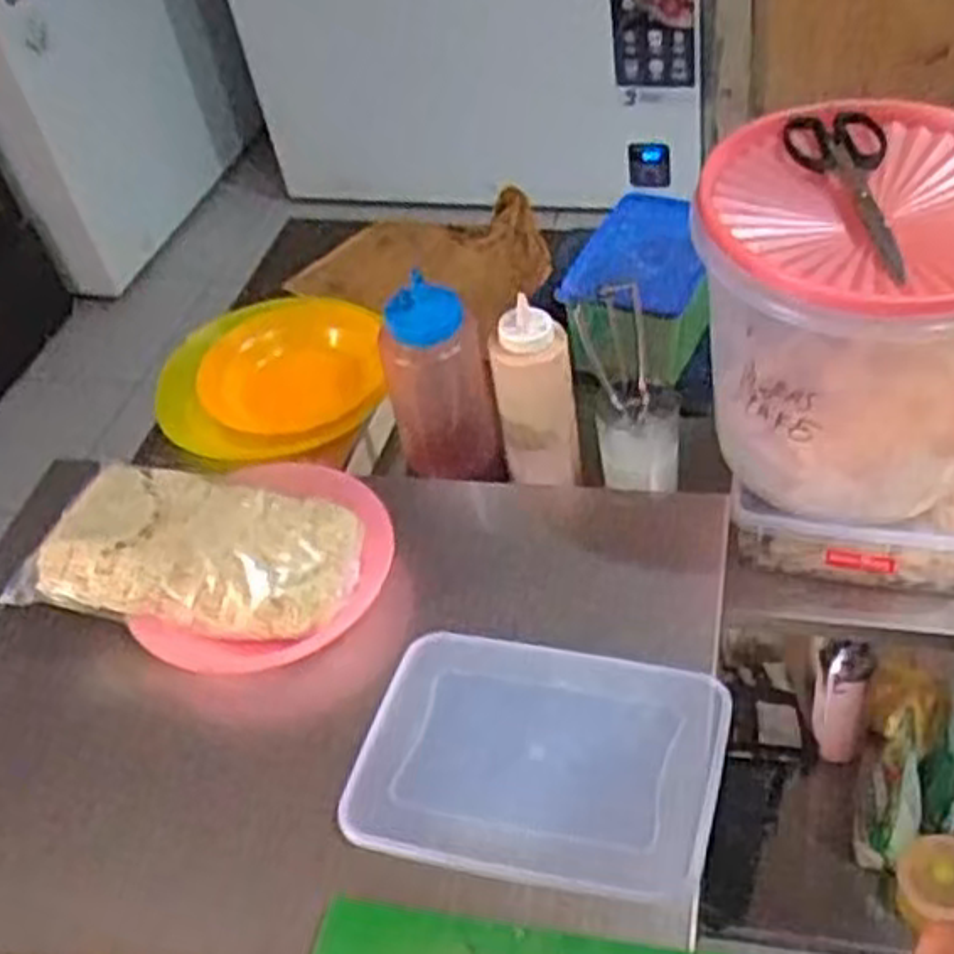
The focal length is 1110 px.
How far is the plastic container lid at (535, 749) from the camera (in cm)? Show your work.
Opposite edges: (365, 736), (717, 799)
True span ~ 24.0 cm
Apparent span = sqrt((717 - 365)**2 + (799 - 736)**2) = 358 px
Depth = focal length * true span / apparent span = 1110 * 24.0 / 358 = 74.4 cm
